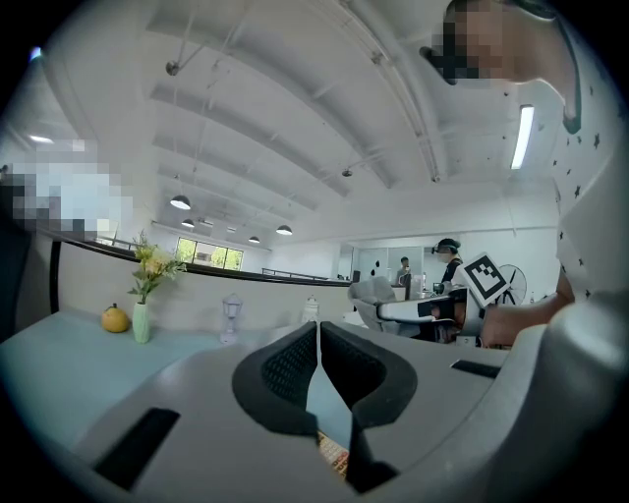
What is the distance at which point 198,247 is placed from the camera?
4.456m

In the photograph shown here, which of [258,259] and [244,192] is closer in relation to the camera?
[244,192]

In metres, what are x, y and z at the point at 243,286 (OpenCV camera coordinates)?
(-0.322, 0.160, 0.612)

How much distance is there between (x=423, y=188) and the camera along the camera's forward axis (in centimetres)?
302.8

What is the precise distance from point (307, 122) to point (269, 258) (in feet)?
15.066

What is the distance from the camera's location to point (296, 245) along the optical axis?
18.403ft

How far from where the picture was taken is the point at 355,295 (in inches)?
8.56

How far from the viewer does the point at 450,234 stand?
8.786 feet

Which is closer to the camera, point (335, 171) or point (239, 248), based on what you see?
point (335, 171)

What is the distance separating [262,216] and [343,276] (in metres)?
3.788

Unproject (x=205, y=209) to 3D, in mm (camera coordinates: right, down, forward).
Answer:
(-4173, -1551, 4791)

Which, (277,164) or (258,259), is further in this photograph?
(258,259)

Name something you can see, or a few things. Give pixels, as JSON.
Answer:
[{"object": "calculator", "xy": [332, 456]}]

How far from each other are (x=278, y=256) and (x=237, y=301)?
210.88 inches

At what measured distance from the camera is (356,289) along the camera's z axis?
0.724 feet

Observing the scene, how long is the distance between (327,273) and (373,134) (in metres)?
3.928

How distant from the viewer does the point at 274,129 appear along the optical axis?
7.935 feet

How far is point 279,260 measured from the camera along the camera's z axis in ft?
18.508
